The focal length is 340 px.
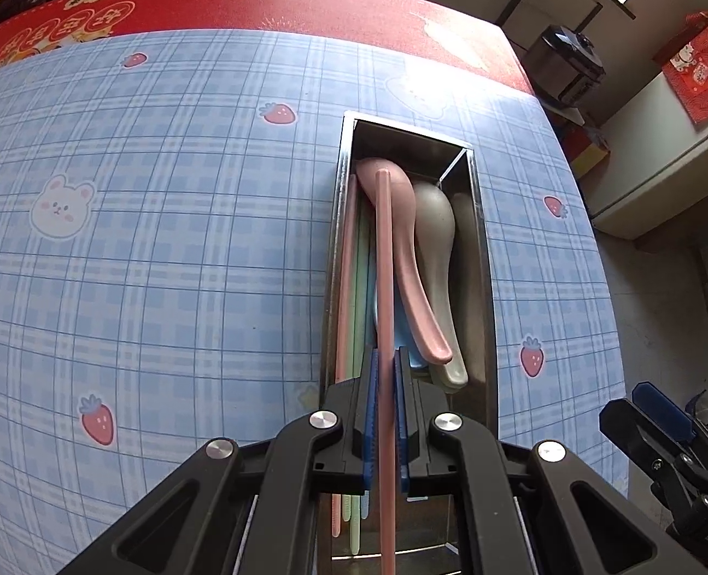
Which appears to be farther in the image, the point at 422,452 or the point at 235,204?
the point at 235,204

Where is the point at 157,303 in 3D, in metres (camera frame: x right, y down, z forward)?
(-0.117, 0.011, 0.176)

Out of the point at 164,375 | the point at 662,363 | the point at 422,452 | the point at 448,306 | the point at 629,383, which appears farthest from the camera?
the point at 662,363

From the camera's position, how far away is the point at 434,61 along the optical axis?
316 millimetres

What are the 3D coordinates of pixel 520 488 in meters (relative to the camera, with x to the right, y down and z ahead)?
(0.037, 0.047, 0.061)

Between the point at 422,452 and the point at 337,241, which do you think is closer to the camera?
the point at 422,452

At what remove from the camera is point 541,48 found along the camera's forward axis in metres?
0.786

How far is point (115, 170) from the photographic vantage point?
7.49 inches

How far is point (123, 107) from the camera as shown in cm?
20.6

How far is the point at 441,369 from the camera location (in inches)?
7.24

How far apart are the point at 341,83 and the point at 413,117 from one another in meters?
0.074

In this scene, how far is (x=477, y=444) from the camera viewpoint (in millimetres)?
69

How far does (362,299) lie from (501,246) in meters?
0.129

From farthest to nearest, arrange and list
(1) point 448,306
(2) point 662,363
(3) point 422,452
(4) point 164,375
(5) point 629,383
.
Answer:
(2) point 662,363, (5) point 629,383, (1) point 448,306, (4) point 164,375, (3) point 422,452

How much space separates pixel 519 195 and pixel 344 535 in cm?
30.2

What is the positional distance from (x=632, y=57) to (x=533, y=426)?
1.792 metres

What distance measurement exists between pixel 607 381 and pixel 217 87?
0.430 meters

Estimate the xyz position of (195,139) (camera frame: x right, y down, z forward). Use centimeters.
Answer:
(-12.0, -10.7, 21.3)

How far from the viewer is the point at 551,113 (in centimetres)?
104.4

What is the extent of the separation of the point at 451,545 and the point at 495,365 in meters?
0.127

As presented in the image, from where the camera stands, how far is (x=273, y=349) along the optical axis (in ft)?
0.609

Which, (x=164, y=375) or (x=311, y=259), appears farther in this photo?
(x=311, y=259)

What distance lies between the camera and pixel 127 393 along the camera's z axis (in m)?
0.155
